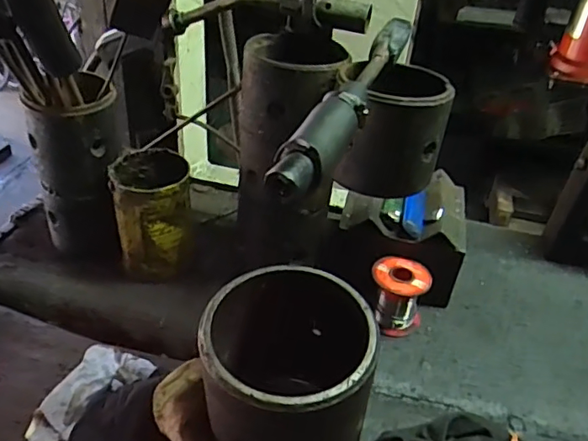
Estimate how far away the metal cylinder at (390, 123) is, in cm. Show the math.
Edge pixels: (424, 67), (370, 196)
Real span parallel to the image plane ≈ 10.8 cm
Span in the image = sqrt((424 - 370)^2 + (196 - 67)^2) = 140 px
Focal length ≈ 540 px
Distance = focal length * real span / span in the image = 540 * 10.8 / 140 = 41.7 cm
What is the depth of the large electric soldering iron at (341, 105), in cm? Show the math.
Edge pixels: (412, 25), (269, 193)
Real span parallel to the image plane ≈ 14.7 cm
Span in the image = sqrt((412 - 269)^2 + (193 - 25)^2) = 221 px
Distance = focal length * real span / span in the image = 540 * 14.7 / 221 = 35.9 cm
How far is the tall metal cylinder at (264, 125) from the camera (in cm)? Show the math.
Edge pixels: (298, 33), (276, 263)
Real span parallel to the image plane ≈ 21.5 cm
Span in the image = sqrt((298 - 276)^2 + (263 - 33)^2) = 231 px
Distance = focal length * real span / span in the image = 540 * 21.5 / 231 = 50.3 cm
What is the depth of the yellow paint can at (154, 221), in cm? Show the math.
Edge pixels: (148, 149), (157, 279)
Real span parallel to the image plane ≈ 12.9 cm
Span in the image = sqrt((157 - 148)^2 + (279 - 149)^2) = 130 px
Distance = focal length * real span / span in the image = 540 * 12.9 / 130 = 53.6 cm
